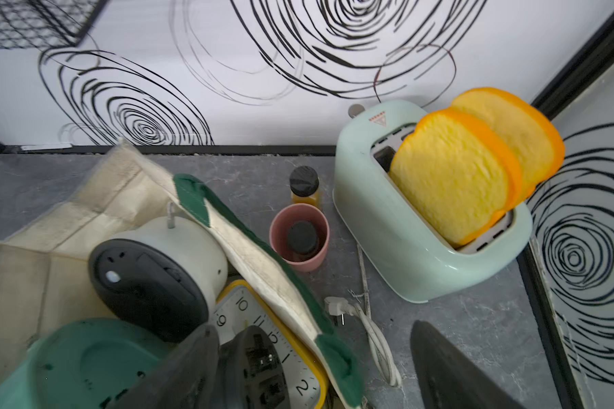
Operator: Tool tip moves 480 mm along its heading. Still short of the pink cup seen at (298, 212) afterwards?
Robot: Nope
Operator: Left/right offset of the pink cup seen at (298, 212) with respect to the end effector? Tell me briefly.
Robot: That's 23 mm left.
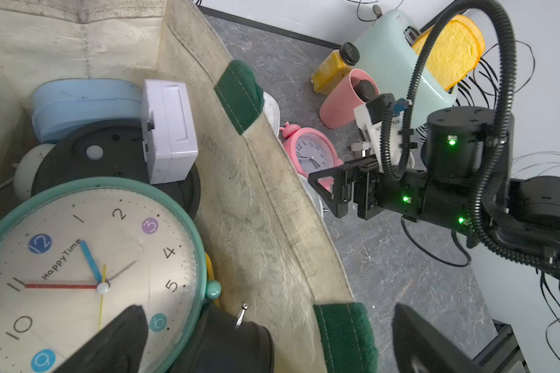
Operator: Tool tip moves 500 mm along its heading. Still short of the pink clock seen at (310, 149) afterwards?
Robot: Nope
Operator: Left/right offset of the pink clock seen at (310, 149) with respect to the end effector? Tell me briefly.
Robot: That's 73 mm right.
